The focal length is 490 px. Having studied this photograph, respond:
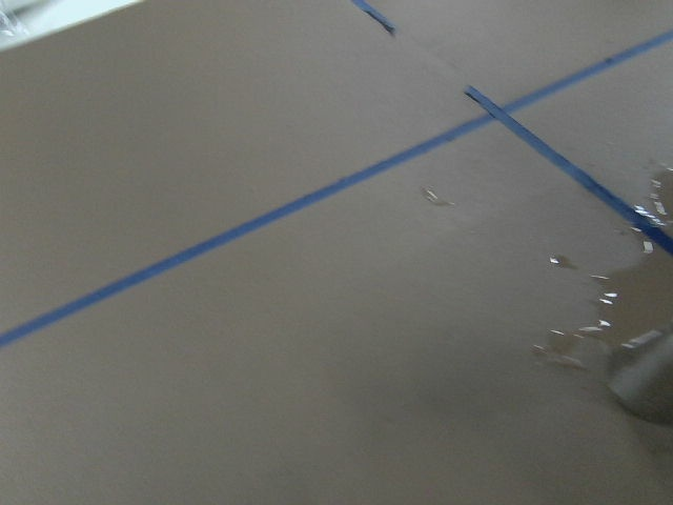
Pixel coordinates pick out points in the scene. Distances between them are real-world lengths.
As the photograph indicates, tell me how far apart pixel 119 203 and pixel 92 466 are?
7.59 inches

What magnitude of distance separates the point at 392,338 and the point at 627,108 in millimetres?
256

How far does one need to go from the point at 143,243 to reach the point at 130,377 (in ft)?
0.331

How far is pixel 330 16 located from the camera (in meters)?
0.500

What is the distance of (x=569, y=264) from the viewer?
289 millimetres

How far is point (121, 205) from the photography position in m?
0.369

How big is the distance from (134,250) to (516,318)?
253 millimetres

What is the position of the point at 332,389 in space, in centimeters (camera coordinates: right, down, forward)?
(-0.2, 7.2, 26.2)

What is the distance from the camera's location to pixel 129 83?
1.542ft

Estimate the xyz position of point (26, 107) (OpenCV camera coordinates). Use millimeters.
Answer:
(-298, -142, 467)

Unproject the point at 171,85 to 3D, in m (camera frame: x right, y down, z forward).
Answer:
(-0.155, -0.159, 0.458)

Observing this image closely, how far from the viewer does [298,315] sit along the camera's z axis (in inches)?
11.50

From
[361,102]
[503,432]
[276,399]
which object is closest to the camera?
[503,432]

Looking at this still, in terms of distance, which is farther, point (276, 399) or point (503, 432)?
point (276, 399)

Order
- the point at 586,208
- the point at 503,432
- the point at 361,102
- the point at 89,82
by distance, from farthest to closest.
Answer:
the point at 89,82, the point at 361,102, the point at 586,208, the point at 503,432

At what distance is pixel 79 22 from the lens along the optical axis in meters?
0.563

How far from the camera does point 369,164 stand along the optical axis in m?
0.362

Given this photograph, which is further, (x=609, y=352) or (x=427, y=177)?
(x=427, y=177)

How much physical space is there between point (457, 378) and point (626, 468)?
0.083 metres

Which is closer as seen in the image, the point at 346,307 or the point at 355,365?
the point at 355,365

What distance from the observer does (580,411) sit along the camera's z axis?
23.8 centimetres

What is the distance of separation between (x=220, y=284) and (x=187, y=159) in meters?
0.132

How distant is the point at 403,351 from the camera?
0.883ft
